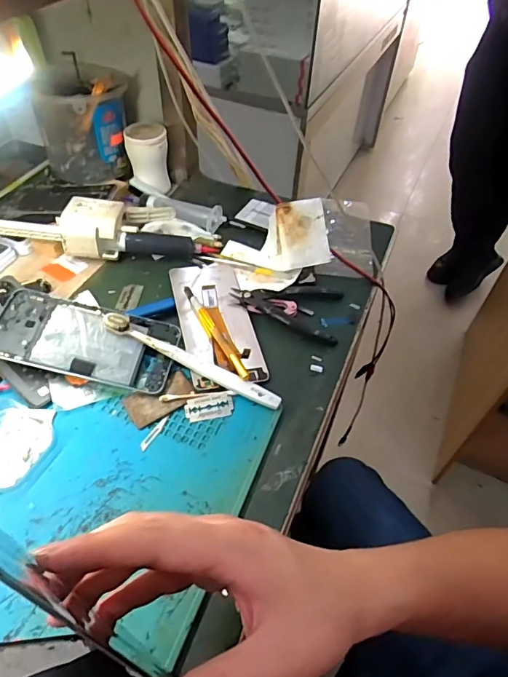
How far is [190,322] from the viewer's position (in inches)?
17.86

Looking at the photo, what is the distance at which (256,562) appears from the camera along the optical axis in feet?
0.671

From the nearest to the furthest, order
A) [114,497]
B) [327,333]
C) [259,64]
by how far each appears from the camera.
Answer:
[114,497] < [327,333] < [259,64]

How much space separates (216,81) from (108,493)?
1.150 meters

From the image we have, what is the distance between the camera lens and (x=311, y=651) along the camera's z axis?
0.194 meters

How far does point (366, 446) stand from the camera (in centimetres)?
119.3

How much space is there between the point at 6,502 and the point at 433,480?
1096 mm

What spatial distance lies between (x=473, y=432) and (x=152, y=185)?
946mm

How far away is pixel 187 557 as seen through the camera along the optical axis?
0.640 feet

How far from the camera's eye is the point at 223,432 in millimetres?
390

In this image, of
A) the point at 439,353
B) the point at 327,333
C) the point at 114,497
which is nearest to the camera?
the point at 114,497

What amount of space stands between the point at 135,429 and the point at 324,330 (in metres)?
0.214

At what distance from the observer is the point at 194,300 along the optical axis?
1.537ft

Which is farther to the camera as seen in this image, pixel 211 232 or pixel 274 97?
pixel 274 97

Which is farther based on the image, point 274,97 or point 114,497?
point 274,97

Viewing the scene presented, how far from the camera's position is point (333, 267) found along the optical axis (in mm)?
524

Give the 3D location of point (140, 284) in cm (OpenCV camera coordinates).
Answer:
(-12.8, -6.1, 50.8)

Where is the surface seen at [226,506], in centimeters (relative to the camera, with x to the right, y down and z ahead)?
(-2.1, 13.0, 34.8)

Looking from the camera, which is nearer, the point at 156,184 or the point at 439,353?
the point at 156,184

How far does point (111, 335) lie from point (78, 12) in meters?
0.431

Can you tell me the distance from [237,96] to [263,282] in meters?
0.911

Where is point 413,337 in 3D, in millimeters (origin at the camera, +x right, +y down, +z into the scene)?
(621, -4, 1744)

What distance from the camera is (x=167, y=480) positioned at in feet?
1.188
